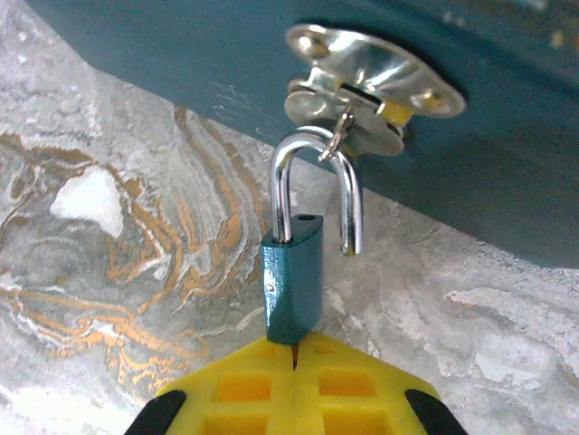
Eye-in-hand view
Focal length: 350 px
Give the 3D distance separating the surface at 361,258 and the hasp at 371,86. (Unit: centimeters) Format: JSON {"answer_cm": 6.1}
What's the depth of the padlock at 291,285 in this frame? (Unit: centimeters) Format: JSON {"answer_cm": 7.9}
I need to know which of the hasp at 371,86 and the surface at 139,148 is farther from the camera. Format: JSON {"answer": "surface at 139,148"}
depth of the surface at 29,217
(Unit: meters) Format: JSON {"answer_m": 0.101}
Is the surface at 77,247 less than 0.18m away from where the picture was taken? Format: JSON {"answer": true}
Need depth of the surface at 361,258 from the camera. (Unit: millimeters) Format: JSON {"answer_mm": 105}
